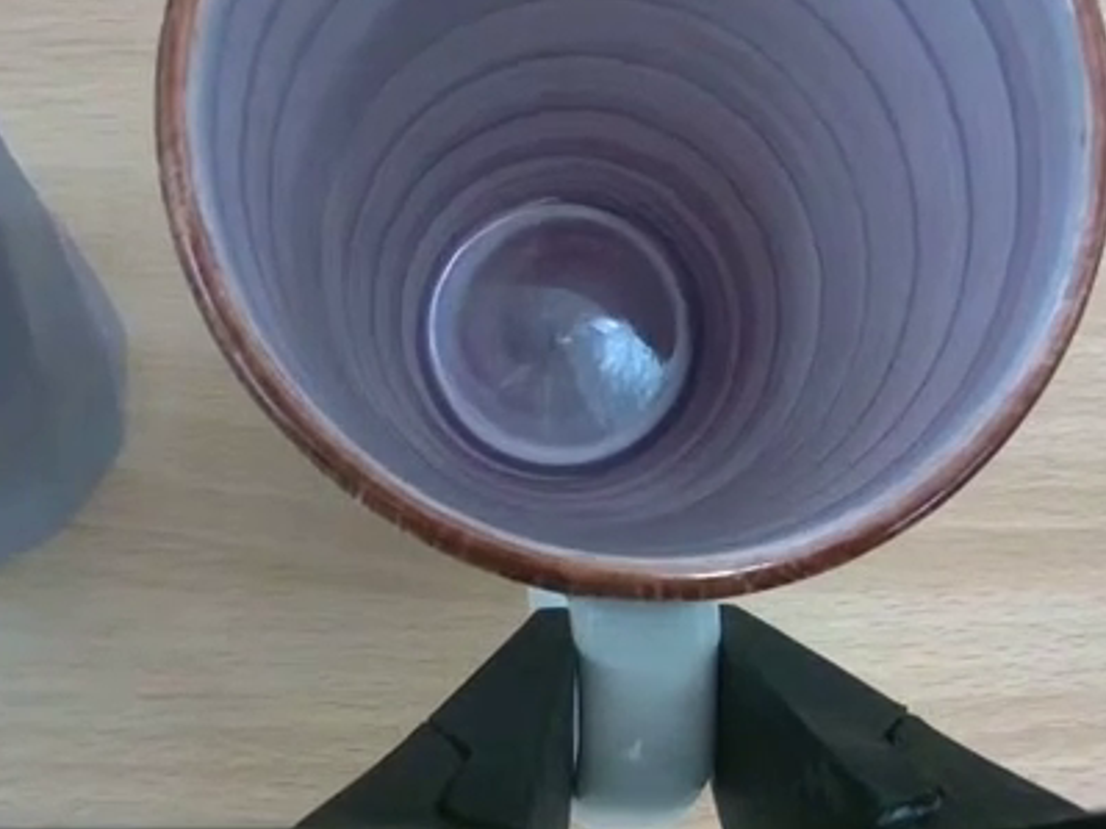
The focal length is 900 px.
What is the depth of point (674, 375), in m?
0.162
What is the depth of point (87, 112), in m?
0.182
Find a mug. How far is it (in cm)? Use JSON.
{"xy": [641, 242], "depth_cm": 15.3}
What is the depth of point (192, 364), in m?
0.177
